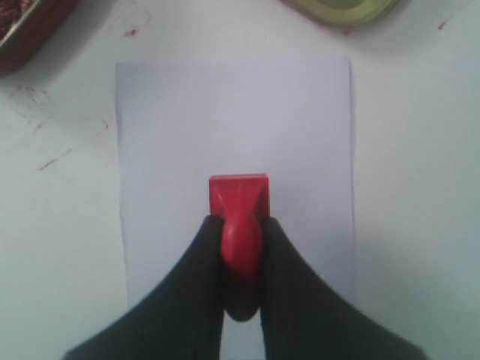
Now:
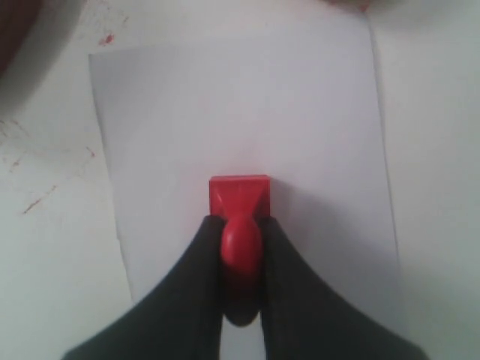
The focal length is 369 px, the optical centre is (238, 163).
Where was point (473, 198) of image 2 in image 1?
[402, 226]
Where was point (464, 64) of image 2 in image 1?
[403, 129]
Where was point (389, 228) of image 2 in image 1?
[339, 241]
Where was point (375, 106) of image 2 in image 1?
[338, 151]
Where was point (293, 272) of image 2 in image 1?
on the gripper
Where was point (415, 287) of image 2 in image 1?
[354, 288]
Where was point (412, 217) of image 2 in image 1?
[356, 234]
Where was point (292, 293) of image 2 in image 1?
on the gripper
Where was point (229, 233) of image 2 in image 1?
moved
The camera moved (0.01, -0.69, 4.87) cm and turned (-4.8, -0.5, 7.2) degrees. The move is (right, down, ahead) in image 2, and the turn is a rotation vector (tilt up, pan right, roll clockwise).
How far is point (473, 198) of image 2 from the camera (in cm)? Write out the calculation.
Match in image 1: (402, 226)
Lens distortion: small
Without the rotation = (402, 226) rotated by (4.8, 0.5, -7.2) degrees = (409, 174)
Disparity in x = 409 - 473 = -64 px
Pixels from centre = 409 - 238 = 171 px
Depth = (focal length × move right - pixels from centre × move ahead) / disparity = (369 × 0.01 - 171 × 4.87) / (-64) = (3.69 - 832.77) / (-64) = -829.08 / (-64) = 13.0 cm
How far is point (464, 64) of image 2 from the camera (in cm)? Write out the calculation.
Match in image 1: (403, 129)
Lens distortion: small
Without the rotation = (403, 129) rotated by (4.8, 0.5, -7.2) degrees = (402, 76)
Disparity in x = 402 - 464 = -62 px
Pixels from centre = 402 - 238 = 164 px
Depth = (focal length × move right - pixels from centre × move ahead) / disparity = (369 × 0.01 - 164 × 4.87) / (-62) = (3.69 - 798.68) / (-62) = -794.99 / (-62) = 12.8 cm
